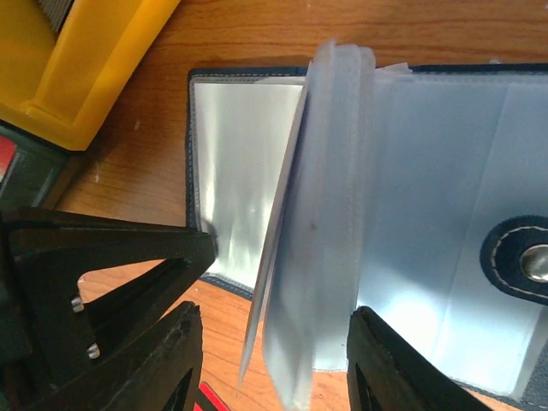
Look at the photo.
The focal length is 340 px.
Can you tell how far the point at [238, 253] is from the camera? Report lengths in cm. approximately 15.6 cm
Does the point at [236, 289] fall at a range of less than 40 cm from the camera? yes
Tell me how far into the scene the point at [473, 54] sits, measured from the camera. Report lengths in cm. approximately 10.1 cm
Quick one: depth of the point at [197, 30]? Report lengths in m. approximately 0.155 m
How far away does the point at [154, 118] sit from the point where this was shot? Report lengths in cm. approximately 17.9 cm
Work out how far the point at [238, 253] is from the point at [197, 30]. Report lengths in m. approximately 0.106 m
